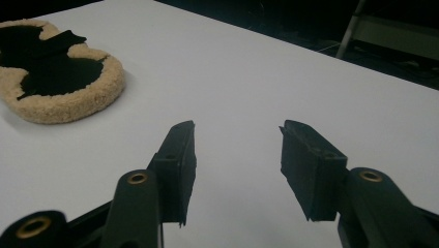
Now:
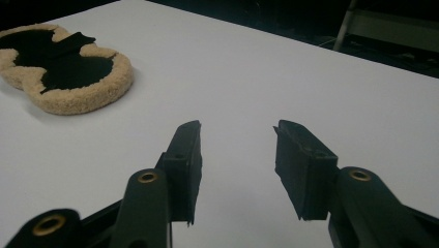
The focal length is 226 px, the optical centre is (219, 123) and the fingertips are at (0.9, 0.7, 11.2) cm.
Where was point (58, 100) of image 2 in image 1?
[36, 108]
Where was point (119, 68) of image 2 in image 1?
[109, 73]
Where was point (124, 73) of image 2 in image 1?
[114, 79]
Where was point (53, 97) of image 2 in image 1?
[31, 105]
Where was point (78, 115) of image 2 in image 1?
[59, 124]
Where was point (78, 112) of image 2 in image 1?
[59, 121]
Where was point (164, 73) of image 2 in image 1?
[158, 79]
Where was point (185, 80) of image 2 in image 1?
[182, 86]
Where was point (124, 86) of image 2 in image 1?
[114, 93]
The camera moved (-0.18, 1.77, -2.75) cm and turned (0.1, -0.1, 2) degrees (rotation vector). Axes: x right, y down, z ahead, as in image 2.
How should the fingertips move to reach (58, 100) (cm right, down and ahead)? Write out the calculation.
Match in image 1: (36, 108)
Lens distortion: small
With the camera's turn undone = (36, 108) rotated by (-0.1, 0.1, -2) degrees = (36, 115)
Shift in x = 36 - 58 = -22 px
Pixels from centre = 36 - 219 = -183 px
Depth = (focal length × move right - pixels from centre × move ahead) / shift = (226 × (-0.18) - (-183) × (-2.75)) / (-22) = (-40.68 - 503.25) / (-22) = -543.93 / (-22) = 24.7 cm
Right of the camera ≈ -17.8 cm
Down from the camera ≈ -2.6 cm
Offset = (right, down, depth) - fingertips = (-17.8, -2.6, 24.7) - (0.9, 0.7, 11.2) = (-18.7, -3.3, 13.5) cm
Is that point where the fingertips would close? no
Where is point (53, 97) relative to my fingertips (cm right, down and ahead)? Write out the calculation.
Match in image 1: (31, 105)
Lens distortion: small
With the camera's turn undone = (31, 105) rotated by (-0.1, 0.1, -2) degrees = (31, 112)
Shift in x = 31 - 53 = -22 px
Pixels from centre = 31 - 219 = -188 px
Depth = (focal length × move right - pixels from centre × move ahead) / shift = (226 × (-0.18) - (-188) × (-2.75)) / (-22) = (-40.68 - 517) / (-22) = -557.68 / (-22) = 25.3 cm
Right of the camera ≈ -18.8 cm
Down from the camera ≈ -3.0 cm
Offset = (right, down, depth) - fingertips = (-18.8, -3.0, 25.3) - (0.9, 0.7, 11.2) = (-19.7, -3.7, 14.1) cm
Is that point where the fingertips would close? no
